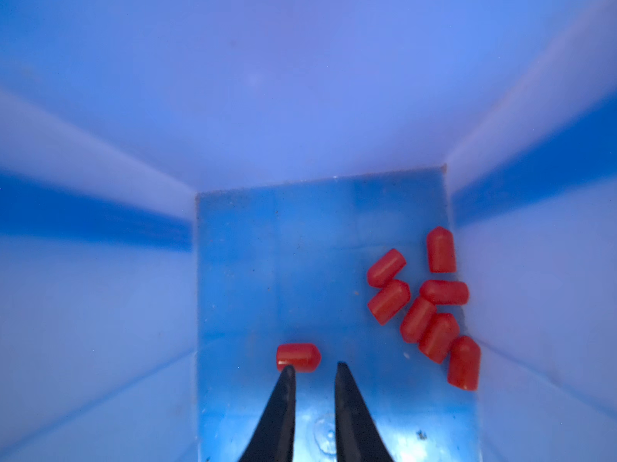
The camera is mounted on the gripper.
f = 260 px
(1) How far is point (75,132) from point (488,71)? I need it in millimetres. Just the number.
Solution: 117
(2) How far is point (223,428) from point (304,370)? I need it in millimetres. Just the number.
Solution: 48
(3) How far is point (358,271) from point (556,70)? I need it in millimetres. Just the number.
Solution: 91
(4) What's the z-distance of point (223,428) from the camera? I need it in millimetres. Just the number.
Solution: 124
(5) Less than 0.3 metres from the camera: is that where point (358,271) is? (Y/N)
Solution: Y
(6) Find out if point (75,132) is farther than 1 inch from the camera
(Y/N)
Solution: Y
